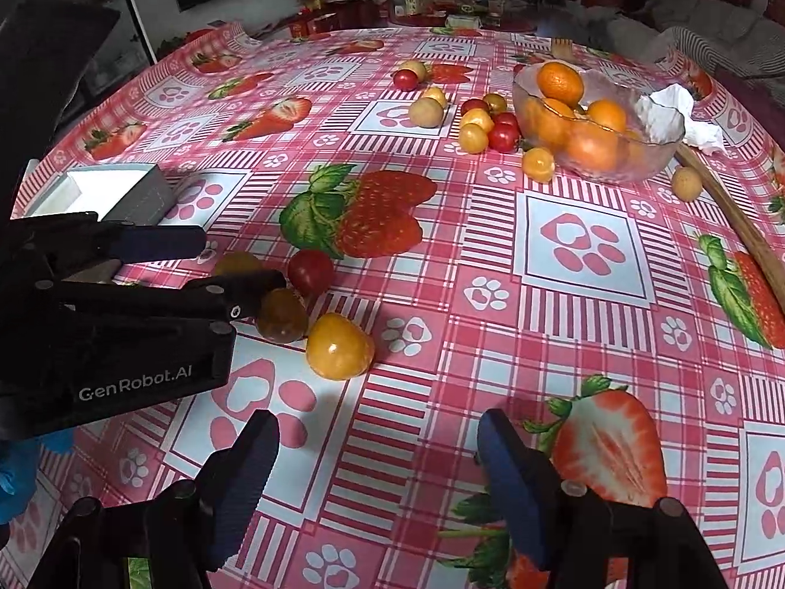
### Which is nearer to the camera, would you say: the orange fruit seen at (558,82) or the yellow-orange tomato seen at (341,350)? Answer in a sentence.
The nearer to the camera, of the orange fruit seen at (558,82) and the yellow-orange tomato seen at (341,350), is the yellow-orange tomato.

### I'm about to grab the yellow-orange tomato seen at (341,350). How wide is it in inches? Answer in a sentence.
The width of the yellow-orange tomato seen at (341,350) is 1.0 in.

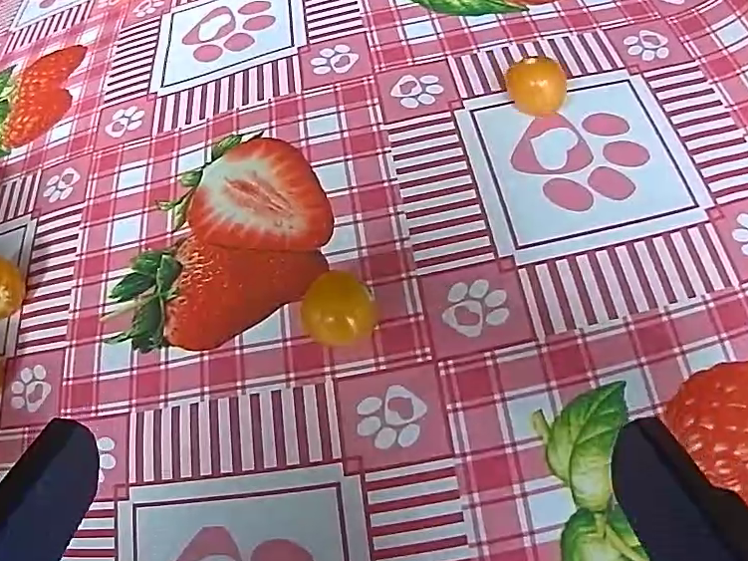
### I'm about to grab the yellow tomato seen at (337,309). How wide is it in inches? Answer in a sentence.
The width of the yellow tomato seen at (337,309) is 0.8 in.

